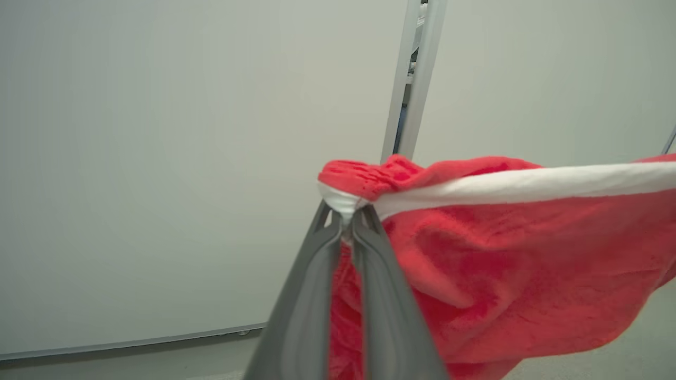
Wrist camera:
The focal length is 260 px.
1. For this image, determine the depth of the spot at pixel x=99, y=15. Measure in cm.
39 cm
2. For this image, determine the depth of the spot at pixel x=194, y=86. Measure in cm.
46 cm
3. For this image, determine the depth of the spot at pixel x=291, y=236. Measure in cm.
64 cm
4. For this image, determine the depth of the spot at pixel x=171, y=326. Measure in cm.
66 cm
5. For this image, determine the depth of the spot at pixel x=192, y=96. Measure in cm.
47 cm
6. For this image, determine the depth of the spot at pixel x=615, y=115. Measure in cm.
73 cm
